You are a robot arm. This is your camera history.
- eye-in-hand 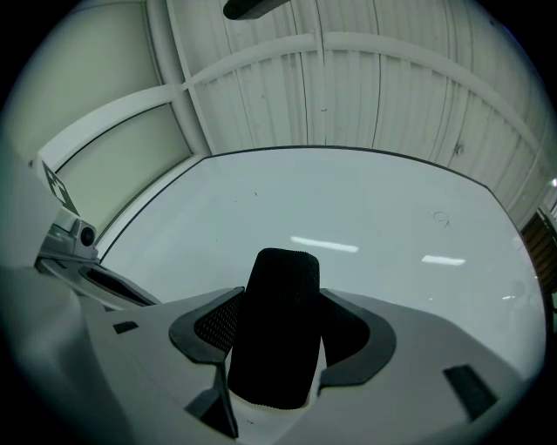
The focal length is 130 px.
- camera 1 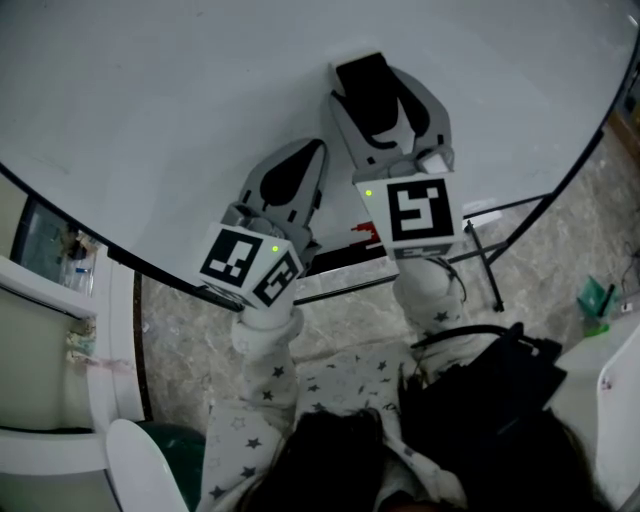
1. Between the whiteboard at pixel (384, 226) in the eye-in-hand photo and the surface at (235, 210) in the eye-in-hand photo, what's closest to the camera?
Pretty sure it's the whiteboard at pixel (384, 226) in the eye-in-hand photo.
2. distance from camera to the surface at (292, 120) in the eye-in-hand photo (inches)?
47.1 in from the camera.
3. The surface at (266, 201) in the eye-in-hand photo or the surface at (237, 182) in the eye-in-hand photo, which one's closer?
The surface at (266, 201) in the eye-in-hand photo.
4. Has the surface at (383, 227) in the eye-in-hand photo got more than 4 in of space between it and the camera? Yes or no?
Yes
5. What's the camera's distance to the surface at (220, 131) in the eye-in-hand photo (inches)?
That's 58.9 in.
